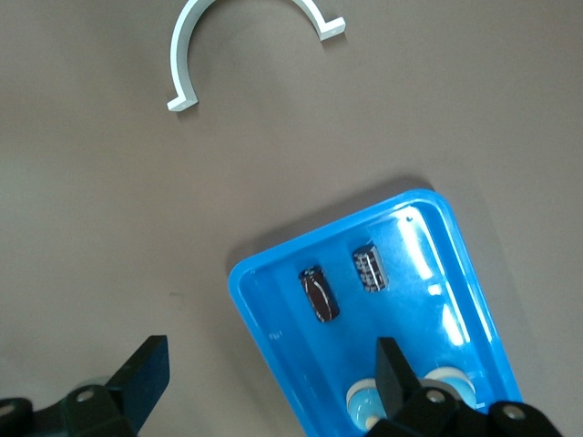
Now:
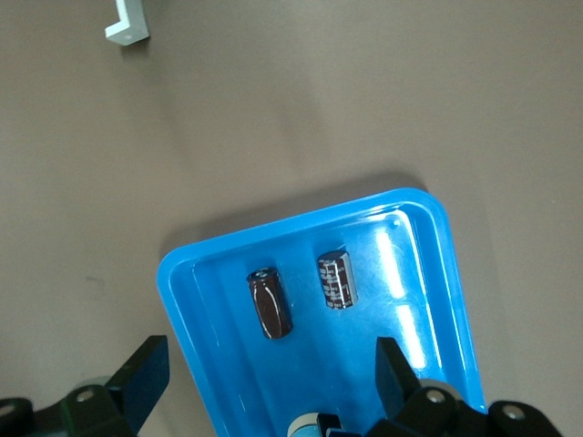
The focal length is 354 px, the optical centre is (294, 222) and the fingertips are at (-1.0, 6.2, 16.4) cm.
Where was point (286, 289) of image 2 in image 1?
[330, 281]
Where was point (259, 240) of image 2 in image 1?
[303, 246]
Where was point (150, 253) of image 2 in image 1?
[219, 268]
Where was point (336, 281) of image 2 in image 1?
[369, 269]
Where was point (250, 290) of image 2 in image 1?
[302, 286]
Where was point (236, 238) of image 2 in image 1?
[287, 246]
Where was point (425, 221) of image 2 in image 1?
[434, 214]
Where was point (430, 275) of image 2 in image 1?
[445, 257]
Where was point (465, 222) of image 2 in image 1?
[468, 210]
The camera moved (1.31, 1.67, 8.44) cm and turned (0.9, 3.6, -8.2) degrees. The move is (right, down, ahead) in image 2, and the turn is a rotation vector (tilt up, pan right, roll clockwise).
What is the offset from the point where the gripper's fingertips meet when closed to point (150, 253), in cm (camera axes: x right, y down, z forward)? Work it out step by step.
In image 1: (219, 268)
Lens distortion: small
Without the rotation = (219, 268) rotated by (-0.9, -3.6, 8.2) degrees = (189, 261)
Shift in x = 189 - 150 = 39 px
Pixels from centre = 189 - 294 = -105 px
Depth = (focal length · move right - pixels from centre · move ahead) / shift = (354 · 1.31 - (-105) · 8.44) / 39 = (463.74 - (-886.2)) / 39 = 1349.94 / 39 = 34.6 cm
Right of the camera = (x - centre x) · depth / focal length = (150 - 294) · 34.6 / 354 = -14.1 cm
Down from the camera = (y - centre y) · depth / focal length = (253 - 222) · 34.6 / 354 = 3.0 cm
From the fingertips = (right, down, depth) - fingertips = (-14.1, 3.0, 34.6) - (-1.0, 6.2, 16.4) = (-13.1, -3.2, 18.2) cm
Would closing now pinch that exact spot? no
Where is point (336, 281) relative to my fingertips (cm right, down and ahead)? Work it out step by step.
In image 1: (369, 269)
Lens distortion: small
Without the rotation = (369, 269) rotated by (-0.9, -3.6, 8.2) degrees = (338, 283)
Shift in x = 338 - 336 = 2 px, too small to triangulate
Estimated depth ≈ 31.1 cm
Right of the camera = (x - centre x) · depth / focal length = (336 - 294) · 31.1 / 354 = 3.7 cm
Down from the camera = (y - centre y) · depth / focal length = (281 - 222) · 31.1 / 354 = 5.2 cm
From the fingertips = (right, down, depth) - fingertips = (3.7, 5.2, 31.1) - (-1.0, 6.2, 16.4) = (4.7, -1.0, 14.7) cm
Would closing now pinch that exact spot? no
